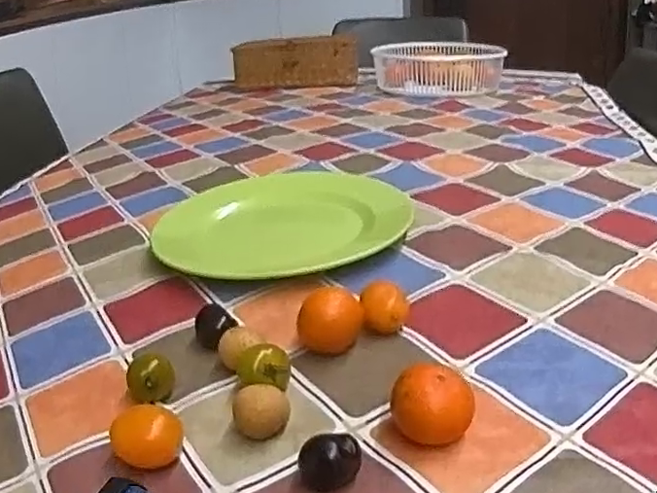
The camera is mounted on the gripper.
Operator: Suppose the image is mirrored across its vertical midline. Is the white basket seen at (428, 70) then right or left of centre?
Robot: Left.
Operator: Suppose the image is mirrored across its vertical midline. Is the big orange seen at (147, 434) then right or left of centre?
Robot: Right.
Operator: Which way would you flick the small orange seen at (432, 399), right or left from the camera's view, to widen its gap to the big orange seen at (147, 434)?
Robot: Right.
